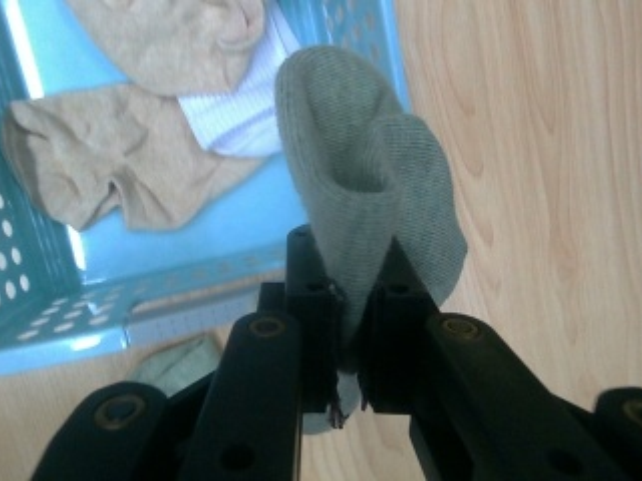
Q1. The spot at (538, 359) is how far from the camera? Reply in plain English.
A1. The estimated depth of the spot at (538, 359) from the camera is 348 mm.

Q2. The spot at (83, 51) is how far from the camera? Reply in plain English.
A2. The estimated depth of the spot at (83, 51) from the camera is 231 mm.

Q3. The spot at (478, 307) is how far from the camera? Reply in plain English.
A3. The estimated depth of the spot at (478, 307) from the camera is 326 mm.

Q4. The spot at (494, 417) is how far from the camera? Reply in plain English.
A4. The estimated depth of the spot at (494, 417) from the camera is 55 mm.

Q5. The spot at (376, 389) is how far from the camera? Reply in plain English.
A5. The estimated depth of the spot at (376, 389) from the camera is 84 mm.

